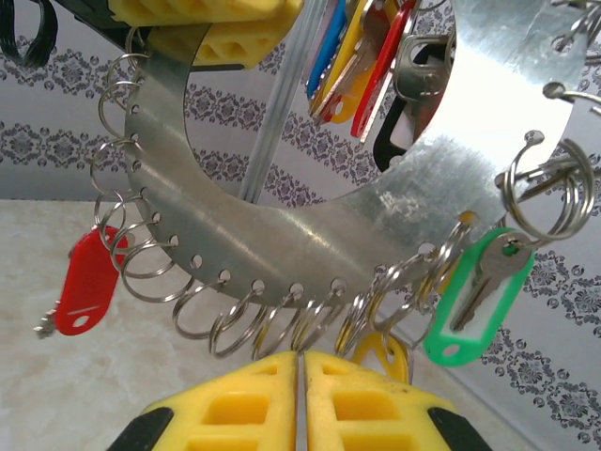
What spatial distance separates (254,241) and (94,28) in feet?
0.37

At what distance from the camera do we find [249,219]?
10.6cm

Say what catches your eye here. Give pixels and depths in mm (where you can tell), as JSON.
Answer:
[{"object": "yellow-tagged key", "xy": [380, 352]}, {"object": "green-tagged key", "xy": [474, 296], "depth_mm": 97}]

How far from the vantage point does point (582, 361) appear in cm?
48.9

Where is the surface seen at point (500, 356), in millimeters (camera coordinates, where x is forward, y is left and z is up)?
(559, -306, -194)

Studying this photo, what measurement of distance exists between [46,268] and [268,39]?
1.577ft

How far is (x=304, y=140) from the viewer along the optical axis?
0.85 m

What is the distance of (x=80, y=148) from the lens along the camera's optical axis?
0.67 meters

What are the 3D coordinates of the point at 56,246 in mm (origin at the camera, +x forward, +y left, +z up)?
(521, 347, -24)

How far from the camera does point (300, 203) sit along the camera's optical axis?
857 mm

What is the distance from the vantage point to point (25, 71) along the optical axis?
0.56 meters

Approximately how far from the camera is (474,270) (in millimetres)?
93

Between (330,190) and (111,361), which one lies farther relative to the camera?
(330,190)

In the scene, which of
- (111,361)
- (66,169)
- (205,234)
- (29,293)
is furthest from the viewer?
(66,169)

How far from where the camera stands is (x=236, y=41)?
0.452ft

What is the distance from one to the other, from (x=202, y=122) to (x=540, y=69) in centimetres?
78.2

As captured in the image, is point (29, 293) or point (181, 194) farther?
point (29, 293)

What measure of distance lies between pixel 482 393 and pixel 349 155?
48.2 cm
